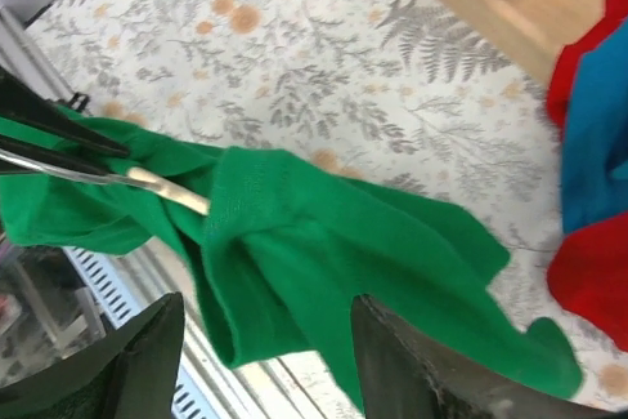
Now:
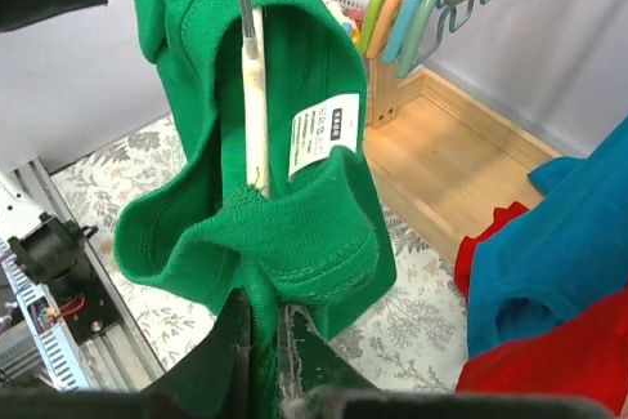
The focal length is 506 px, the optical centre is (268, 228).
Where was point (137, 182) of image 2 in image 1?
[127, 22]
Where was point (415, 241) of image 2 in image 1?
[490, 57]
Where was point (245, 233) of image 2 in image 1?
moved
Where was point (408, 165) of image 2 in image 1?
out of view
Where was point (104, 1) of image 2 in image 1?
out of view
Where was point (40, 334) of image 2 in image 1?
hidden
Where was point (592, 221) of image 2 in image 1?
out of view
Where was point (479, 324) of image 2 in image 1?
[578, 166]
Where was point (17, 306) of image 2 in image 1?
hidden
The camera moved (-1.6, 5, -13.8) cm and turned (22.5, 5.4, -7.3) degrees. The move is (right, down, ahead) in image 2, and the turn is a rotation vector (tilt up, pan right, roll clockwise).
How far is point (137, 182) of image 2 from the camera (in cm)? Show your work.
In image 1: (127, 22)
Lens distortion: small
Without the rotation = (127, 22) rotated by (-22.5, -5.4, 7.3) degrees = (101, 210)
Parallax in x = 101 - 137 = -36 px
Pixels from centre = 101 - 268 = -167 px
Depth = (focal length * move right - pixels from centre * move ahead) / parallax = (506 * (-1.6) - (-167) * (-13.8)) / (-36) = (-809.6 - 2304.6) / (-36) = -3114.2 / (-36) = 86.5 cm
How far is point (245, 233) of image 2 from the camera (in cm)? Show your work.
In image 1: it moved, so can't triangulate
Estimated depth ≈ 11.6 cm
